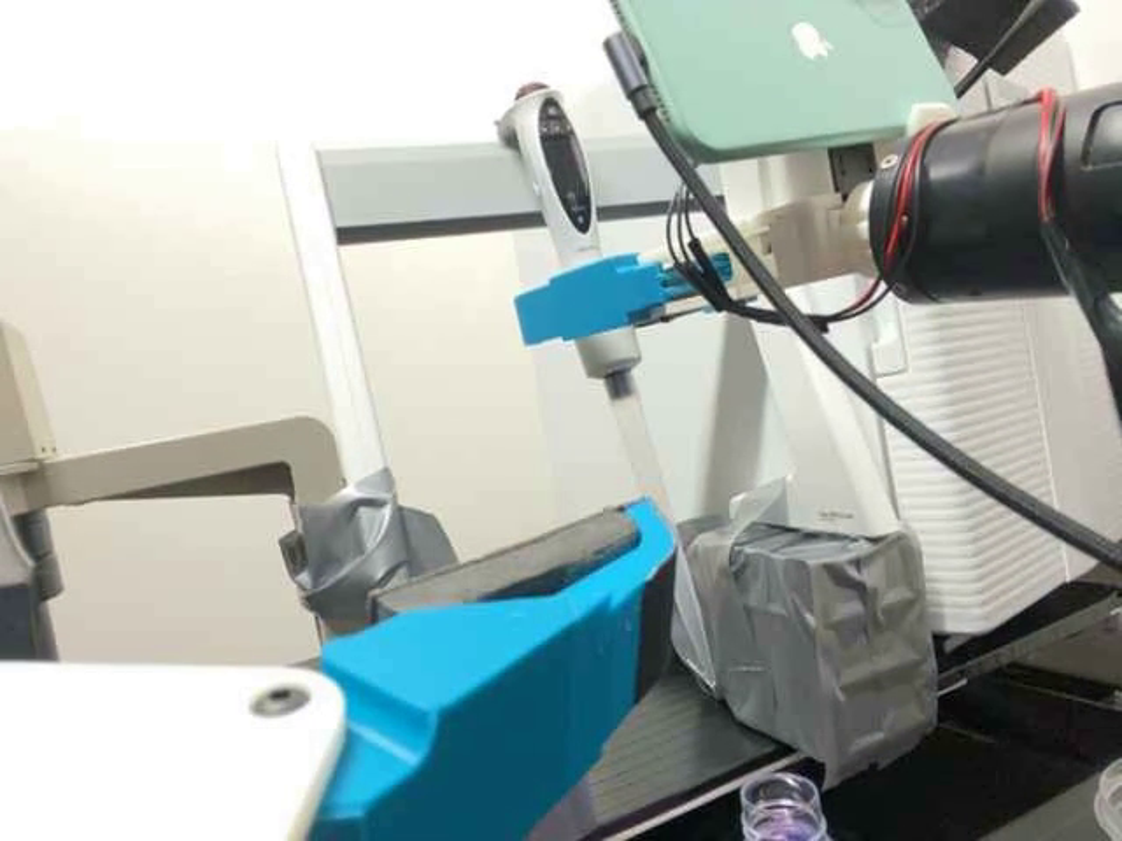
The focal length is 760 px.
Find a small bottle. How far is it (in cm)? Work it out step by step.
Position in the image: (781, 806)
Edges: (742, 806), (821, 806)
Span in pixels = 821 - 742 = 79 px
True span ≈ 3.5 cm
Distance from the camera = focal length * true span / span in pixels = 760 * 3.5 / 79 = 33.7 cm
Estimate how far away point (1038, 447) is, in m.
0.526
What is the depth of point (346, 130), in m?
0.698
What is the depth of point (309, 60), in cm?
68.8
